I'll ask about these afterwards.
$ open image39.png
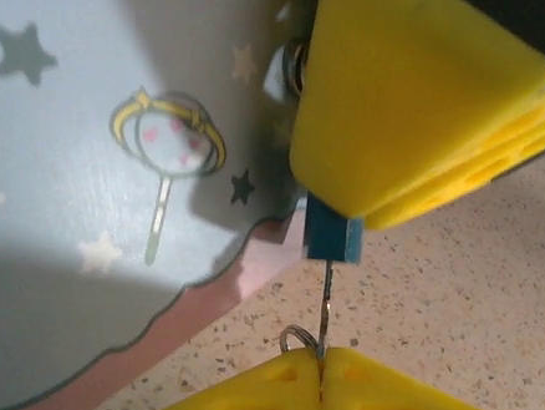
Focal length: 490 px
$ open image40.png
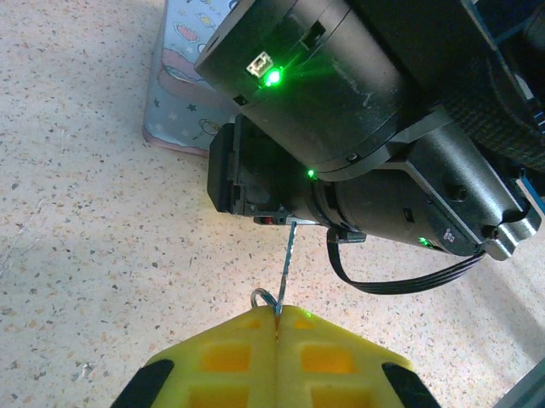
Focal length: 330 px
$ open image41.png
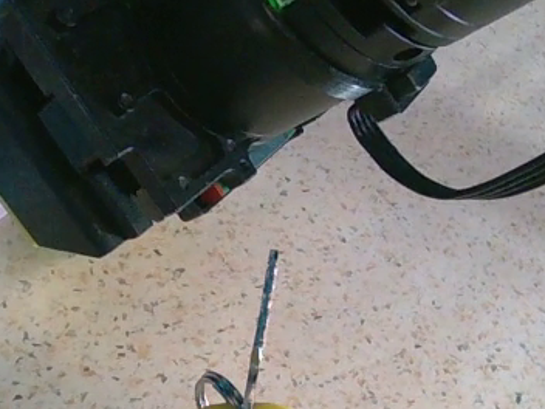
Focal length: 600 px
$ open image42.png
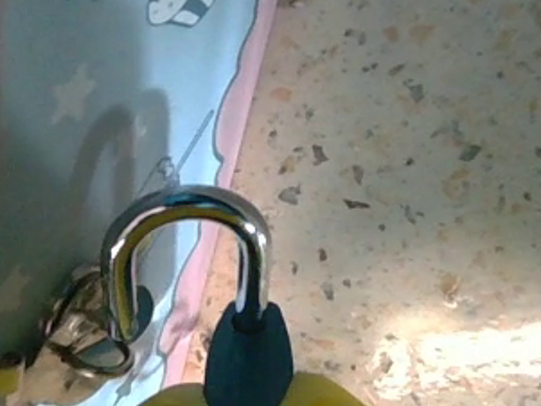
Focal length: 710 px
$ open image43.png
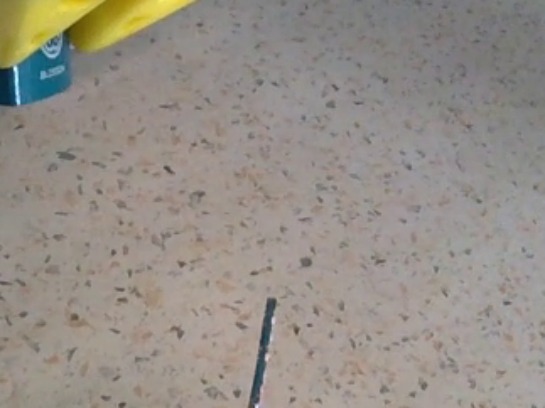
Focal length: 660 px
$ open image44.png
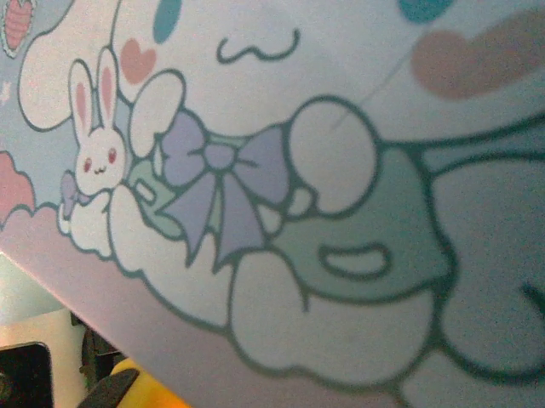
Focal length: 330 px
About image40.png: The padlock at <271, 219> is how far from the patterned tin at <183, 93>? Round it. They're about 0.10 m apart.
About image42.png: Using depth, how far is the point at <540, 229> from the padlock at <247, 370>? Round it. 0.05 m or so.
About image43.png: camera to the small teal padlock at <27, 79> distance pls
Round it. I'd say 0.13 m.
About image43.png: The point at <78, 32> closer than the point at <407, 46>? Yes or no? Yes
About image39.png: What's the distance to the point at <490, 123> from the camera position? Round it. About 0.06 m.
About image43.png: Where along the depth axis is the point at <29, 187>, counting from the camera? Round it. Somewhere near 0.17 m.
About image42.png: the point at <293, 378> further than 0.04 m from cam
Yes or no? Yes
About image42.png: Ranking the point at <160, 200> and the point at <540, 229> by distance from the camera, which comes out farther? The point at <540, 229>, it's more distant.
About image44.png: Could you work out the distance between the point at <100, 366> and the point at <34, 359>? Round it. ~0.03 m
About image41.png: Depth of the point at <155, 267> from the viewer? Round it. About 0.23 m.
